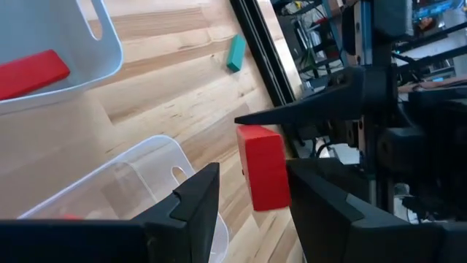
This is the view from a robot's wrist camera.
Q1. Toward the white bin seen at column 44, row 25 in the image: is the orange-red block seen at column 36, row 70 moved up or down?
A1. up

Q2. Answer farther or closer: relative to the camera, which way must the white bin seen at column 44, row 25 move to reach the green block seen at column 238, row 44?
A2. farther

Q3. Horizontally in the photo, is the path from the orange-red block seen at column 36, row 70 to the green block seen at column 238, row 44 to the right or to the left?
A3. right

Q4. With the green block seen at column 238, row 44 as the goal, is the required motion of the white bin seen at column 44, row 25 to the left or to the right in the image?
A4. right

Q5. How does the orange-red block seen at column 36, row 70 compare with the green block seen at column 238, row 44 in distance from the camera? Answer closer or farther.
A5. closer

